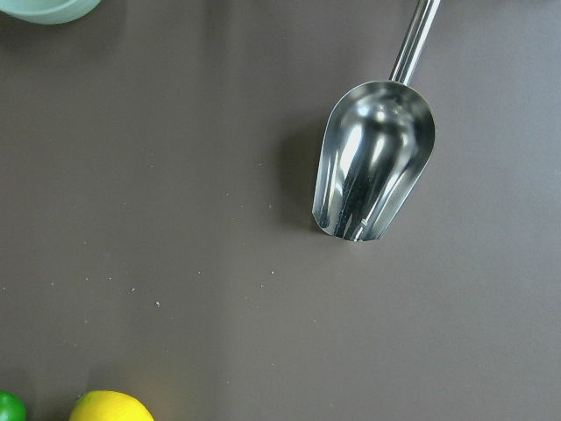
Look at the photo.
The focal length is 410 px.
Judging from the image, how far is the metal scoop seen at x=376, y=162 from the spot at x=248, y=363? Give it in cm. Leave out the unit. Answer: 22.6
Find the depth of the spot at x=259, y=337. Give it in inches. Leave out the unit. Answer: 15.3
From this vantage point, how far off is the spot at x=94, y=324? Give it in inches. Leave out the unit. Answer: 15.2
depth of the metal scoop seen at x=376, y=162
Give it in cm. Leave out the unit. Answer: 38.2
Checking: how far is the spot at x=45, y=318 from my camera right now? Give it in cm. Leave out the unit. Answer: 38.5
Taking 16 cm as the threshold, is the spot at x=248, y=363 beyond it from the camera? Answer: Yes
